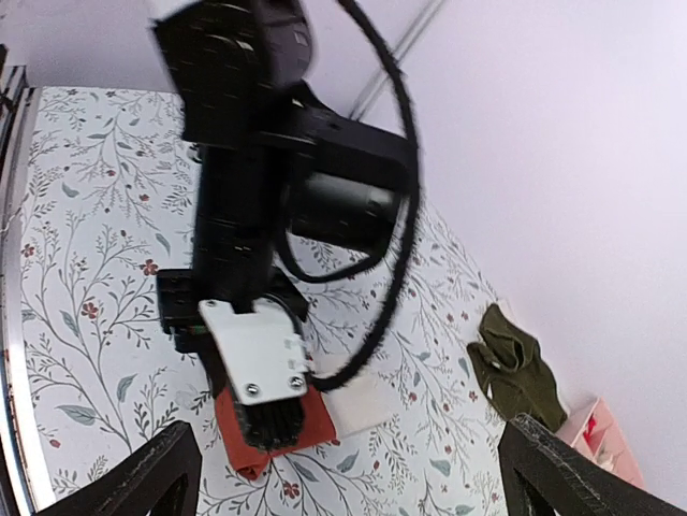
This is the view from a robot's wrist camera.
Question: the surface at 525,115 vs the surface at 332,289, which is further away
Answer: The surface at 525,115, by depth.

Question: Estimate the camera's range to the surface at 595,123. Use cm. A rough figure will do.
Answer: That's 49 cm.

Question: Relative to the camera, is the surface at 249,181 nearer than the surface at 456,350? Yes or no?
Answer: Yes.

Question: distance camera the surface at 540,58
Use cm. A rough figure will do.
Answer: Approximately 54 cm.

